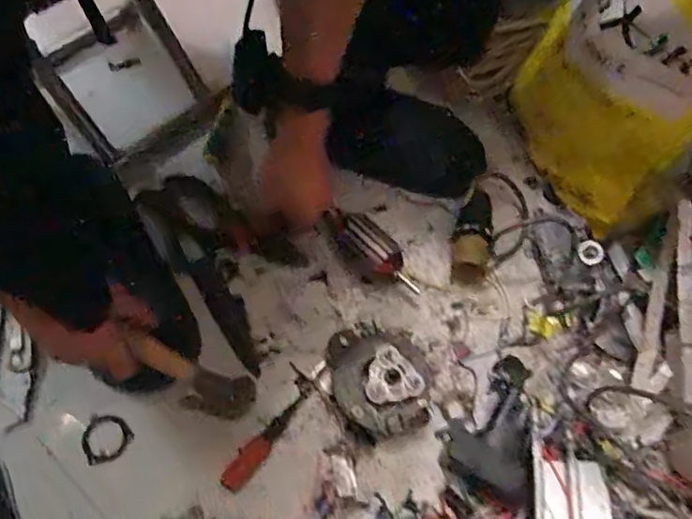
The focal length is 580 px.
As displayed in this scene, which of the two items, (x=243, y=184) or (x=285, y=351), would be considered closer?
(x=285, y=351)

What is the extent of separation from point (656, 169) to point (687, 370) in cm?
21.3

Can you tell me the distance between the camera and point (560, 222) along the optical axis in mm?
681

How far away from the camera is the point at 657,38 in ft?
1.662

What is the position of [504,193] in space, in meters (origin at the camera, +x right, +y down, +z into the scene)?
(0.197, -0.082, 0.715)

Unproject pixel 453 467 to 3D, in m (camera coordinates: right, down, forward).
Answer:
(0.110, 0.212, 0.590)

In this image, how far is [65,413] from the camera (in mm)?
589

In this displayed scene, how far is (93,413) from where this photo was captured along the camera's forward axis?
592 millimetres

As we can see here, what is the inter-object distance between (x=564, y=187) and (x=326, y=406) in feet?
1.292

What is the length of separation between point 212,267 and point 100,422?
0.663ft

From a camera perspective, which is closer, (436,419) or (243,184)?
(436,419)

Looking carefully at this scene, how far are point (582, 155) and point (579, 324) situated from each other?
19.8 cm

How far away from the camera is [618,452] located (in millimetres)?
602

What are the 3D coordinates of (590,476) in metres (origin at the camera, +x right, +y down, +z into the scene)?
(0.234, 0.208, 0.553)

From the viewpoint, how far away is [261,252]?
0.688 metres

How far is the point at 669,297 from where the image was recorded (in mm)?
607

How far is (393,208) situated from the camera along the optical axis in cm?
71.4

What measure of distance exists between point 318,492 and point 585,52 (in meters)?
0.510

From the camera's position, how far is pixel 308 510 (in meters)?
0.570

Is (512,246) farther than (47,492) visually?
Yes

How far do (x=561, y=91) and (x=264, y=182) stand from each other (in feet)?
1.206
